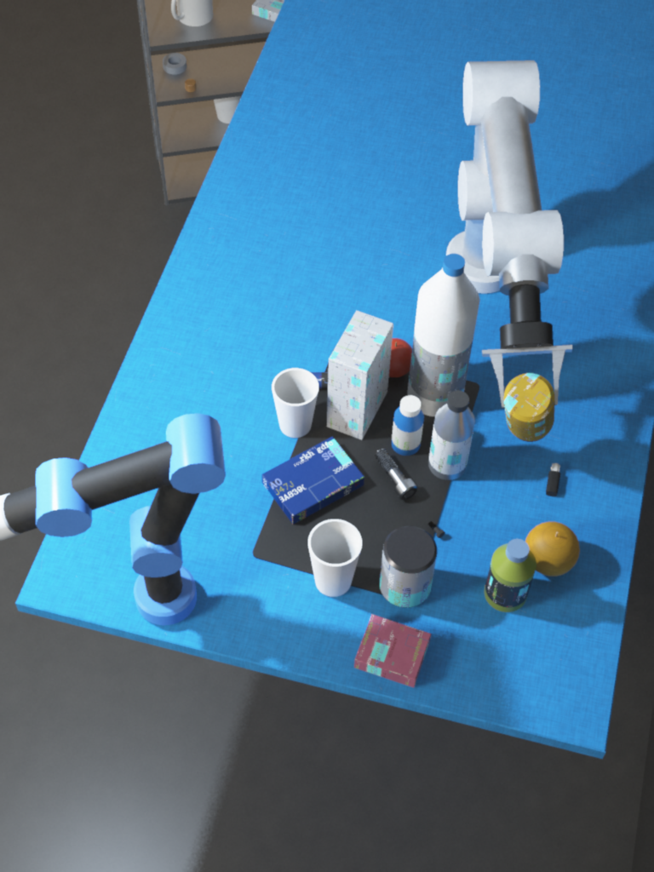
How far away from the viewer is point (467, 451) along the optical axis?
1.93 m

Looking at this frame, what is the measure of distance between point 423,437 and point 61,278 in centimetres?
161.1

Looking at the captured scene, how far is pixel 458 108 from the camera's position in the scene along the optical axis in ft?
8.00

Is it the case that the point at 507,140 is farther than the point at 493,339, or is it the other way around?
the point at 493,339

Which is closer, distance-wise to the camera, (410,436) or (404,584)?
(404,584)

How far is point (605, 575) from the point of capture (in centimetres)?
188.4

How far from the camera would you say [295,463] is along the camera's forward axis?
6.398ft

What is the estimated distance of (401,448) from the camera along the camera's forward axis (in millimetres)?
1978

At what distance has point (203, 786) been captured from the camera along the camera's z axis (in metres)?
2.59

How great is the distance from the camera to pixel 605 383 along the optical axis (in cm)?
208.0

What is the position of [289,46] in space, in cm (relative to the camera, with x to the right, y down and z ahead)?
(-7.2, -75.8, 253.0)

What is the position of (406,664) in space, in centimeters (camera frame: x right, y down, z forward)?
(10.8, 31.1, 177.0)

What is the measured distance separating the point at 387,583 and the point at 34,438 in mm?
1473

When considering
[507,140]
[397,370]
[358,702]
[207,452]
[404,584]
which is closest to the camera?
[207,452]

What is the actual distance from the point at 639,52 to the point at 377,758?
1.49m

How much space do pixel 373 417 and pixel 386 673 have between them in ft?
1.43

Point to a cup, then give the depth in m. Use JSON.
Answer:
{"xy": [334, 550], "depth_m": 1.849}

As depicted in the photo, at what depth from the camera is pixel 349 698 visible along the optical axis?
8.848 feet
